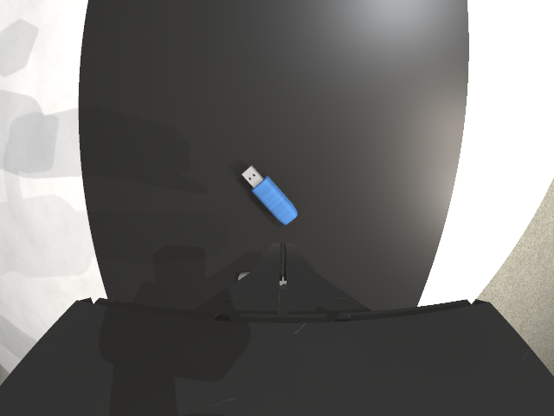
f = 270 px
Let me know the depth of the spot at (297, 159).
178 millimetres
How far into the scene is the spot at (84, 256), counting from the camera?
222 millimetres
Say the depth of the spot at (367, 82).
158 millimetres
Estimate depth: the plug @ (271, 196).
174 millimetres
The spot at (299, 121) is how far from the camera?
170 millimetres
